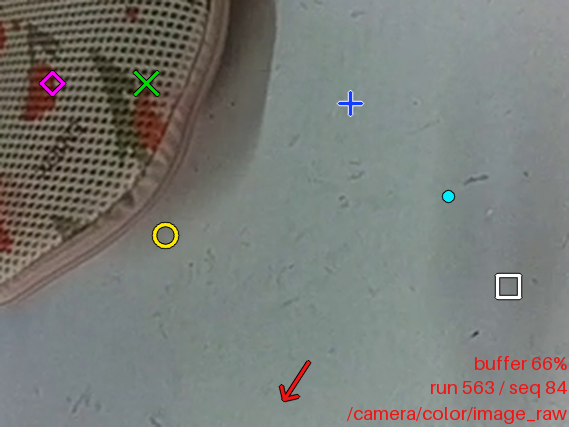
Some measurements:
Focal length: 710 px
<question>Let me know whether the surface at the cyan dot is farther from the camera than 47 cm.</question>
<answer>no</answer>
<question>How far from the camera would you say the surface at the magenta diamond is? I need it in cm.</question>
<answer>approximately 24.2 cm</answer>
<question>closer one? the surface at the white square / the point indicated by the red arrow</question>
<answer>the surface at the white square</answer>
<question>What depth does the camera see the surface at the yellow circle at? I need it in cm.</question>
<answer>approximately 28.7 cm</answer>
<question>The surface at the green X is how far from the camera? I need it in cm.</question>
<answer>approximately 23.0 cm</answer>
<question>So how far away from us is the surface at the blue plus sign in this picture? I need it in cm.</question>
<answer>approximately 22.8 cm</answer>
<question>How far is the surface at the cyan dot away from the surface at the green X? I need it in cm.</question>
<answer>approximately 10.5 cm</answer>
